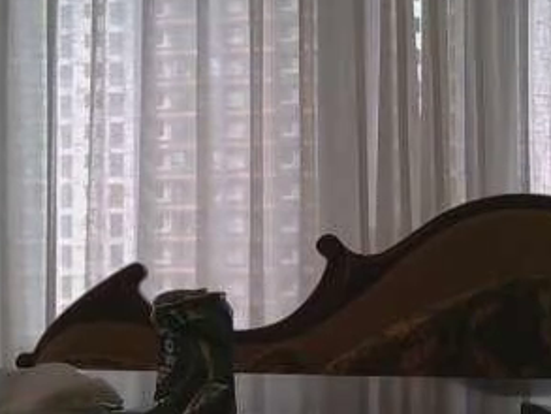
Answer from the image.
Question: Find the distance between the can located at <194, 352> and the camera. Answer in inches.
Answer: 20.2 in from the camera.

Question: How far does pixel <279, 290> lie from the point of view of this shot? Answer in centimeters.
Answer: Depth: 257.6 cm.

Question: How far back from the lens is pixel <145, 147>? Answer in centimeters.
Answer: Roughly 268.9 cm from the viewpoint.

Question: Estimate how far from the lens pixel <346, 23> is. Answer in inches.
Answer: Estimated at 102.5 in.

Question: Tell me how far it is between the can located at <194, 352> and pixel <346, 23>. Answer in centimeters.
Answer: Somewhere around 224.0 cm.

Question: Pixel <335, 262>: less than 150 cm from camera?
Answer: No.

